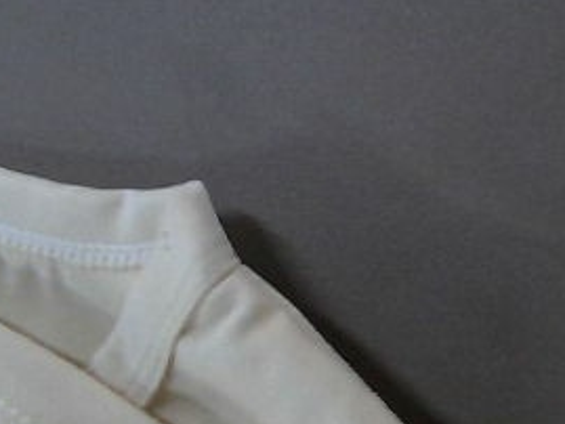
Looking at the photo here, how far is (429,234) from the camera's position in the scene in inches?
7.67

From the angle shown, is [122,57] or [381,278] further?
[122,57]

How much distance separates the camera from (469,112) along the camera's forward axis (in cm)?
19.3

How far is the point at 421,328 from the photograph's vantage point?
0.640 ft

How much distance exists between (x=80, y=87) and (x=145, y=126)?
18 millimetres

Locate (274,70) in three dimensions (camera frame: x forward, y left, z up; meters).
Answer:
(0.207, 0.001, 0.029)

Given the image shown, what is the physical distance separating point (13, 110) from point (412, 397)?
10.9cm

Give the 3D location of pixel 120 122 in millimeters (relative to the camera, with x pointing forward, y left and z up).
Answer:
(218, 34, 19)

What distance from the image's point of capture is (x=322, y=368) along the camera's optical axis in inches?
7.35

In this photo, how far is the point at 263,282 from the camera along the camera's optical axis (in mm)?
197

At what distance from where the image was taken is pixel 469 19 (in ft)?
0.63

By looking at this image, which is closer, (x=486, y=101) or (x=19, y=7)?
(x=486, y=101)

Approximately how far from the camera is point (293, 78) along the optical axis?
20.5 cm

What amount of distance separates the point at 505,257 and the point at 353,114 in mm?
43

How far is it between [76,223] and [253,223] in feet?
0.12

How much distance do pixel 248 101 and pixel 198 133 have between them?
0.043ft

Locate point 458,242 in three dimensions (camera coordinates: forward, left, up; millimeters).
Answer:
(193, -35, -6)

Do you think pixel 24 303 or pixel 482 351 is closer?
pixel 482 351

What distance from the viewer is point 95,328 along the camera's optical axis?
211 millimetres

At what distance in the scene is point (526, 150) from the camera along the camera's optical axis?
0.19 meters

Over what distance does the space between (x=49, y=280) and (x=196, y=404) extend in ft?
0.15
